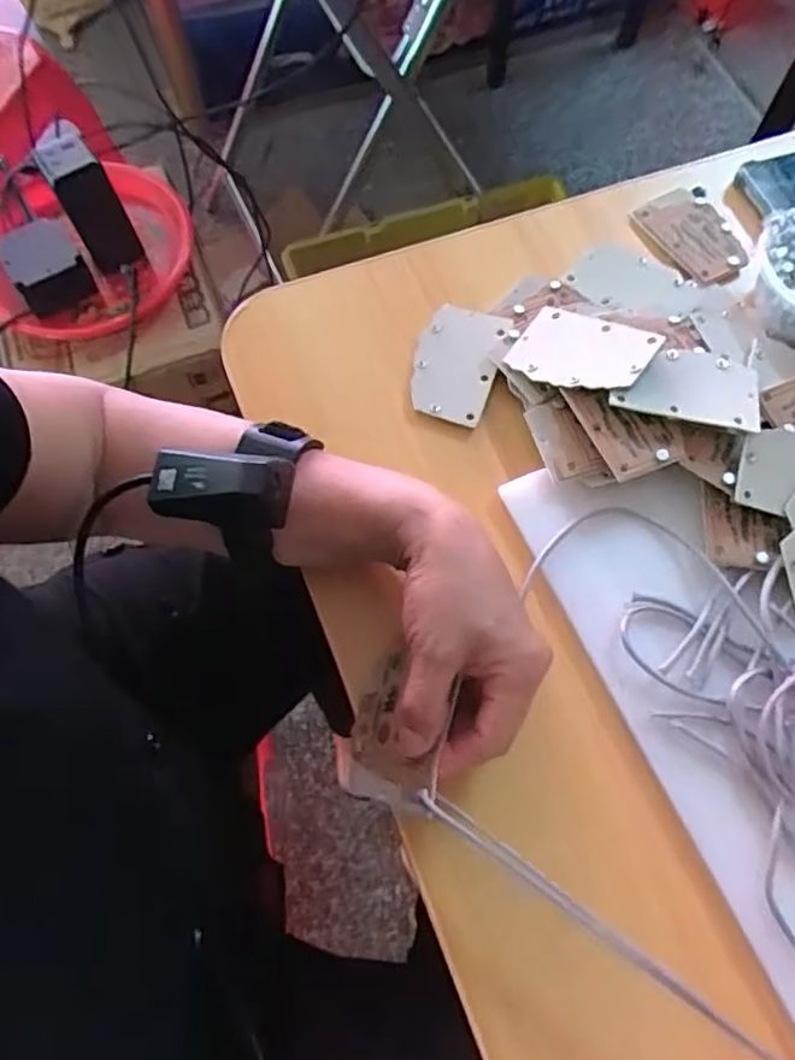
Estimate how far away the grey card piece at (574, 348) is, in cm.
44.6
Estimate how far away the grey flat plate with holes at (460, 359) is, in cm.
47.4
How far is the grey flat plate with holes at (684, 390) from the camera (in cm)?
42.7
